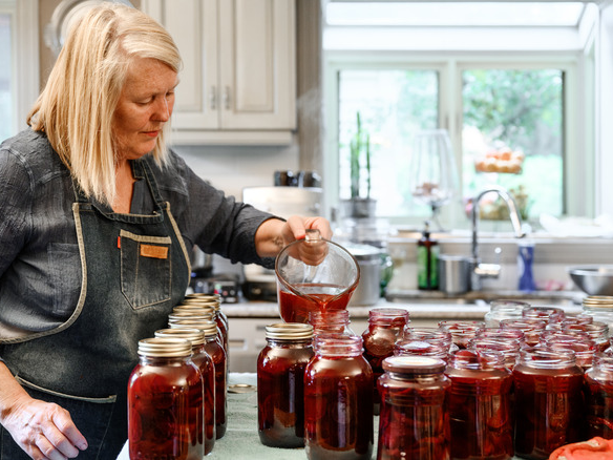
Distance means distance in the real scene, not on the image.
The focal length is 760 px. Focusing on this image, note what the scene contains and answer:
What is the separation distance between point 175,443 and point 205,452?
15 centimetres

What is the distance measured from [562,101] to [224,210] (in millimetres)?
3269

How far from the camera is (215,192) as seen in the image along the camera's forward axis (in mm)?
1863

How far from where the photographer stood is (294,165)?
140 inches

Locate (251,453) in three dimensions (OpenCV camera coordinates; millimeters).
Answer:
(-88, 358, 1220)

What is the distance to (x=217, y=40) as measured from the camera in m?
3.26

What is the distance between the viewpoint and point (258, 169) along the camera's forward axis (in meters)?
3.57

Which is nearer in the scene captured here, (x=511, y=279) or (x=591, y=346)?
(x=591, y=346)

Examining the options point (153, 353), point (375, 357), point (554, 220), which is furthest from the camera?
point (554, 220)

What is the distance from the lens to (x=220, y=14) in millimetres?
3248

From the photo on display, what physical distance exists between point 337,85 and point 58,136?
3098 millimetres

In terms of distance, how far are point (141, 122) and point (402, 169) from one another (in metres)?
3.13

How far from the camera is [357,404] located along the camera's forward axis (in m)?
1.12

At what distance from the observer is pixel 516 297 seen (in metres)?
3.25

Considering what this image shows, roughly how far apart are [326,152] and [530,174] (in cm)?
132

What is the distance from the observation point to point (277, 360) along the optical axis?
1222 mm

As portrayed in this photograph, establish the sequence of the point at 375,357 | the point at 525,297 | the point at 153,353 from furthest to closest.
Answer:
the point at 525,297 → the point at 375,357 → the point at 153,353

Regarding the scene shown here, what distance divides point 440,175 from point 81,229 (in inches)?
98.0

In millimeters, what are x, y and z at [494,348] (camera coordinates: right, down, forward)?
(292, 183, 1163)

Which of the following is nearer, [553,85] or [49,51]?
[49,51]

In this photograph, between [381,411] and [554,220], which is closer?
[381,411]

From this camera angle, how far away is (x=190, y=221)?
5.87 ft

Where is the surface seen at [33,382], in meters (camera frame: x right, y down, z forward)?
(-0.54, 0.30, 1.52)
